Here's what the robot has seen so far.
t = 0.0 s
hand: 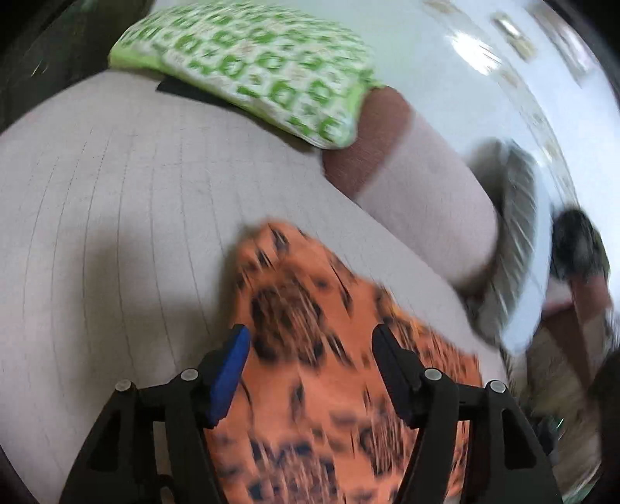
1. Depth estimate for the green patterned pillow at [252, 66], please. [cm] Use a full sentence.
The green patterned pillow at [252, 66] lies at roughly 25.2 centimetres from the camera.
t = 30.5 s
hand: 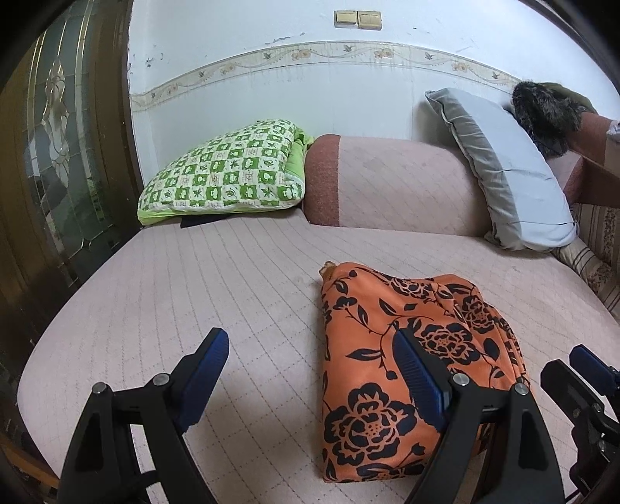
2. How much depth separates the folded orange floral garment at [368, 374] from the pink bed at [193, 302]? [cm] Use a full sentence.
The front-to-back separation from the folded orange floral garment at [368, 374] back to the pink bed at [193, 302] is 17.2 centimetres.
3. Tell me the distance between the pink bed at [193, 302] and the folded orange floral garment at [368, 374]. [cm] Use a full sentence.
Going straight from the pink bed at [193, 302] to the folded orange floral garment at [368, 374] covers 30.7 centimetres.
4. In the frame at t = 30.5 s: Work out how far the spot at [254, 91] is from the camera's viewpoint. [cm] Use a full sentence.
The spot at [254, 91] sits 73.9 centimetres from the camera.
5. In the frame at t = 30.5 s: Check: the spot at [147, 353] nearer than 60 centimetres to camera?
yep
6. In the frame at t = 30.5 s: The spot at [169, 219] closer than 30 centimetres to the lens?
nope
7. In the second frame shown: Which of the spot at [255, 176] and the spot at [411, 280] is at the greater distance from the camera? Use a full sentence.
As for the spot at [255, 176] and the spot at [411, 280], the farther away is the spot at [255, 176].
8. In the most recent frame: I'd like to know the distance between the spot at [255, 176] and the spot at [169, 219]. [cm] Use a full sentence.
In the real scene, the spot at [255, 176] and the spot at [169, 219] are separated by 33.7 centimetres, point to point.
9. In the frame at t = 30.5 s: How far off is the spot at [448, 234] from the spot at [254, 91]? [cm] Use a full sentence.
The distance from the spot at [254, 91] to the spot at [448, 234] is 86.8 centimetres.
